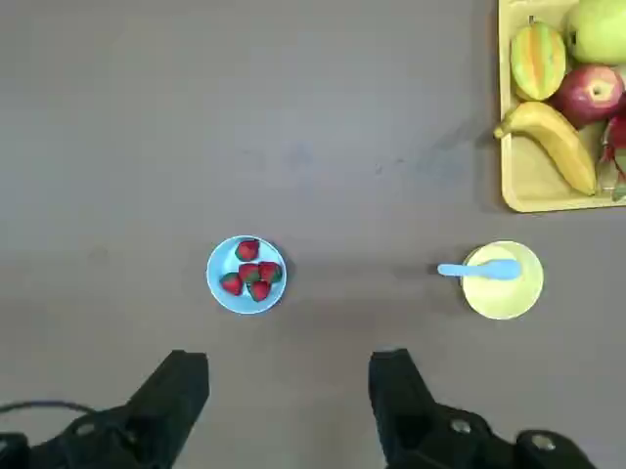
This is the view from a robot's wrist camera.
How far away from the viewer does the spot at pixel (194, 166) sit, in inches?
Answer: 23.2 inches
How much distance separates the camera from the spot at pixel (585, 194), in inches?
Answer: 22.2 inches
Length of the straight line joining the blue bowl at (247, 274) and the yellow bowl at (502, 279), in inches?
Answer: 15.4 inches
how far between the spot at pixel (584, 407) and the spot at pixel (194, 166)
Use inches.
Answer: 29.7 inches
Kindly provide the distance between the spot at pixel (585, 194) and the spot at pixel (317, 128). Use inches.
Answer: 16.4 inches
Can you tell how far the yellow bowl at (502, 279) is from the camera, in inches?
Answer: 22.9 inches
How far away from the viewer does the blue bowl at (247, 274) sit, in inches?
Answer: 22.4 inches
